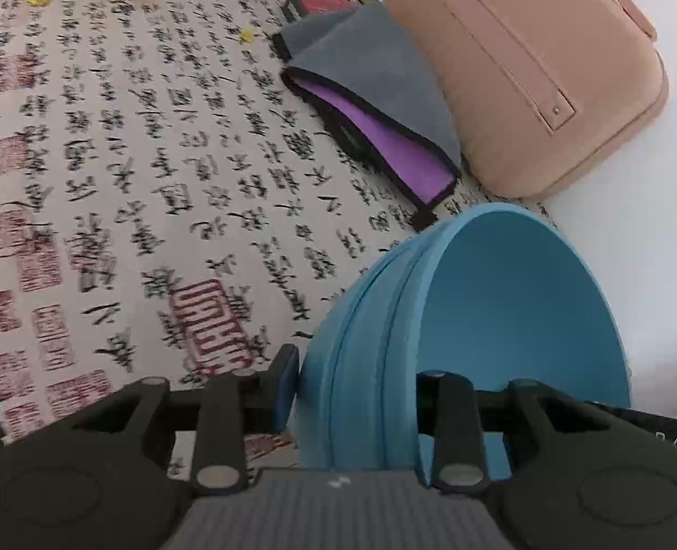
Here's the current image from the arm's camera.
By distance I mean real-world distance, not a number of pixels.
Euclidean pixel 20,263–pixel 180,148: 14 cm
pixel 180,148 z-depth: 26 cm
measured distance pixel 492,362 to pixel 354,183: 18 cm
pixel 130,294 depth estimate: 21 cm
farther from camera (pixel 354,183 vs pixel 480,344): pixel 354,183
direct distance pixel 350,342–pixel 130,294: 15 cm
